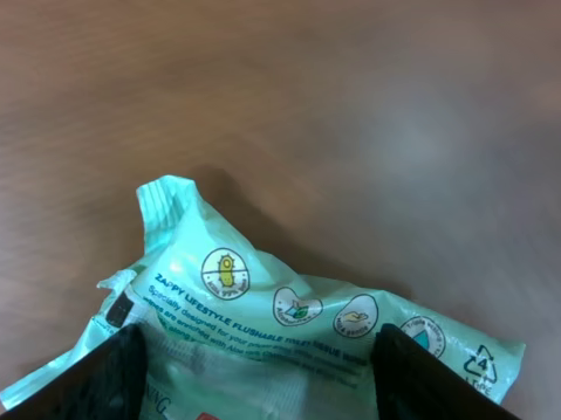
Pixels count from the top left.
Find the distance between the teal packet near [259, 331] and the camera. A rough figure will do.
Approximately 0.09 metres.

